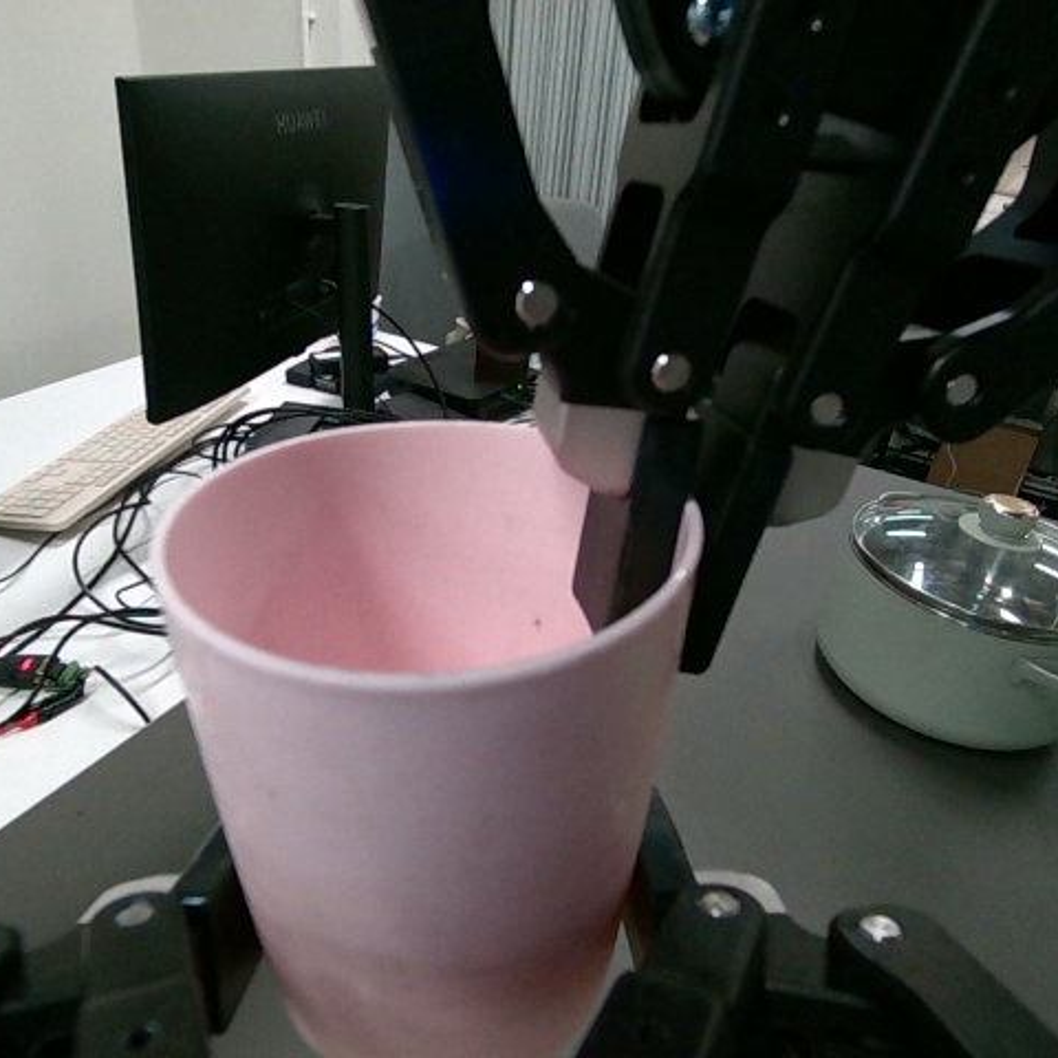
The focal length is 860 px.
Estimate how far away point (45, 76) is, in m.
2.127
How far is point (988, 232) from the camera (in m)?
0.132
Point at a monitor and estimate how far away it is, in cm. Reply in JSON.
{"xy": [252, 170], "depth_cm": 87.2}
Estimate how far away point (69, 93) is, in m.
2.193
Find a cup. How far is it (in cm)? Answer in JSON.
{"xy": [435, 754], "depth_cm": 8.2}
